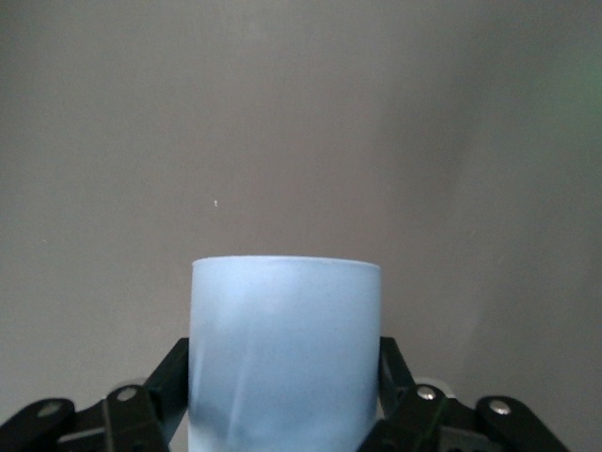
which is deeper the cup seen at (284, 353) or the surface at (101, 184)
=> the surface at (101, 184)
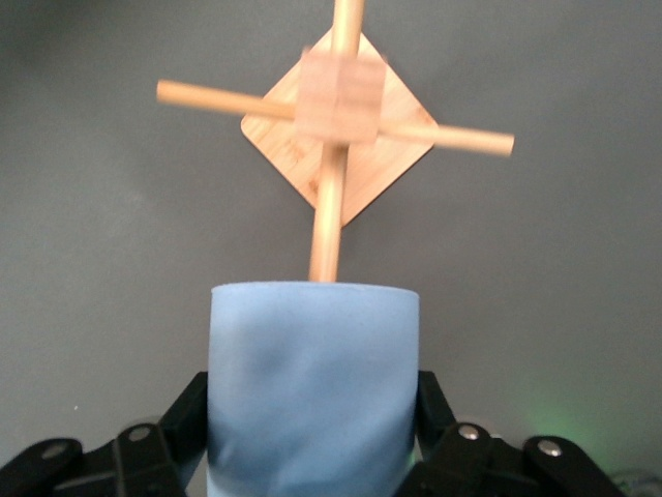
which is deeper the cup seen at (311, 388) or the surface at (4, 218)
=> the surface at (4, 218)
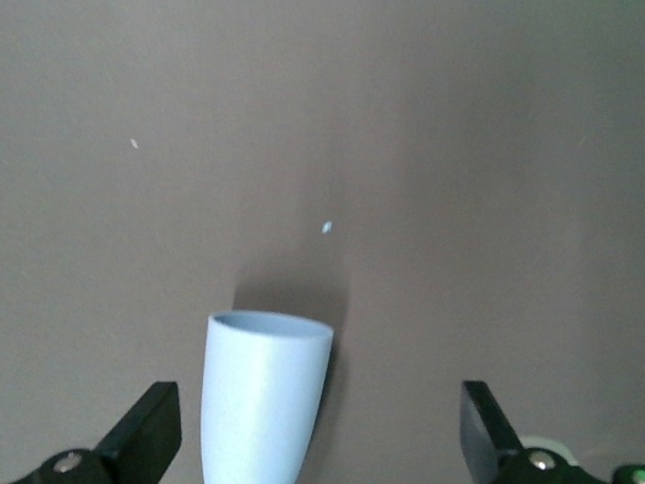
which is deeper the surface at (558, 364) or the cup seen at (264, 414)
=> the surface at (558, 364)
